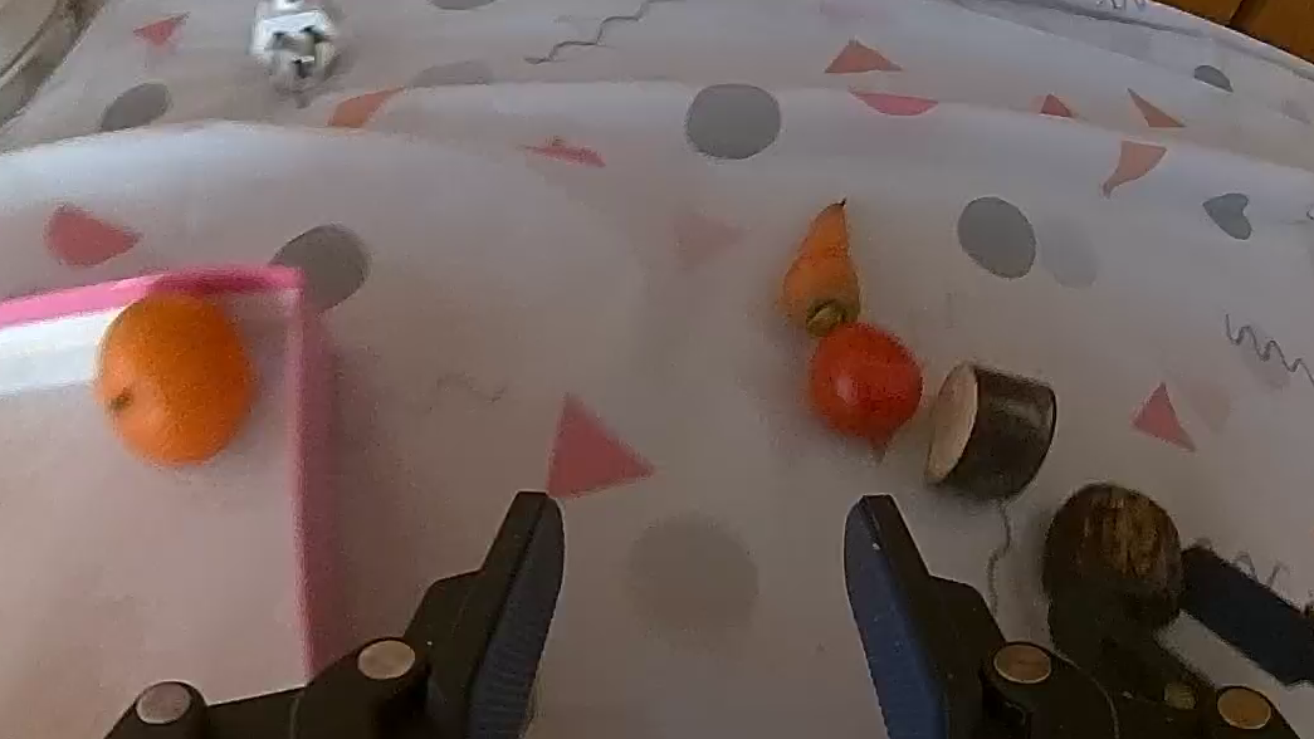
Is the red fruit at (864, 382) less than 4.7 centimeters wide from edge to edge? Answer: yes
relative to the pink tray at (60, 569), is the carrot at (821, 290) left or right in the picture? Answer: right
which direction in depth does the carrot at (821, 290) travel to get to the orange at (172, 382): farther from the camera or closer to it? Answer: closer
